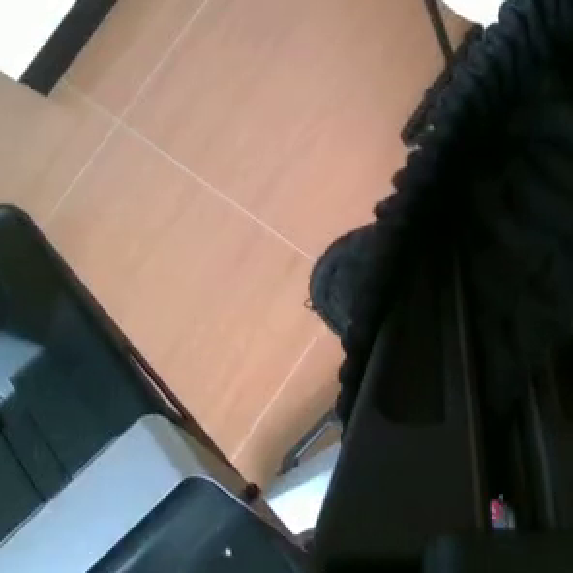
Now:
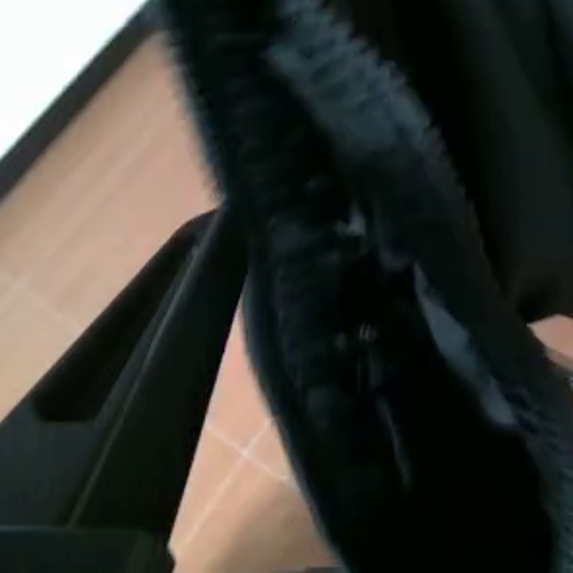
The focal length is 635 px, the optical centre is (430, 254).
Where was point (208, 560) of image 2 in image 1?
[321, 378]
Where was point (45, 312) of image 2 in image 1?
[148, 147]
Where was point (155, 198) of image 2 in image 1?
[247, 33]
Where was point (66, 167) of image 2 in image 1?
out of view
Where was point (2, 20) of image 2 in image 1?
out of view
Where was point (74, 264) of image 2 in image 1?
[171, 100]
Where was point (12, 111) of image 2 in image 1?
out of view
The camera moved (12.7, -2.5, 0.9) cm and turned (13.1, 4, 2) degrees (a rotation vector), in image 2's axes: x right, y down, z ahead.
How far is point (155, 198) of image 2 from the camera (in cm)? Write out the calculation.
In image 1: (247, 33)
Lens distortion: small
With the camera's turn undone = (247, 33) rotated by (-13.1, -4, -2) degrees = (203, 190)
Shift in x = 203 − 155 = 48 px
Pixels from centre = 203 − 430 = -227 px
Depth = (focal length × move right − pixels from centre × move ahead) / shift = (635 × 12.7 − (-227) × 0.9) / 48 = (8064.5 − (-204.3)) / 48 = 8268.8 / 48 = 172.3 cm
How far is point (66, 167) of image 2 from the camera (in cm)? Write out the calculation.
In image 1: out of view, so can't triangulate
Depth by eye ≈ 179.9 cm
